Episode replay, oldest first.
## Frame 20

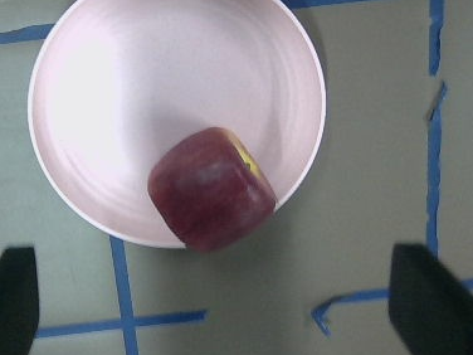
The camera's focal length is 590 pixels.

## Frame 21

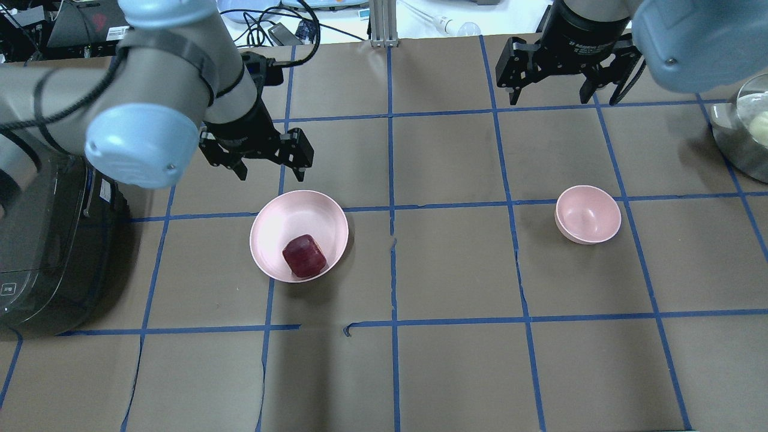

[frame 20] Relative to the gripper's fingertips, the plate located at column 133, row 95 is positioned 42 millimetres to the left, 2 millimetres up and 255 millimetres forward.
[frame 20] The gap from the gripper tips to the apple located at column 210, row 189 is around 193 millimetres.
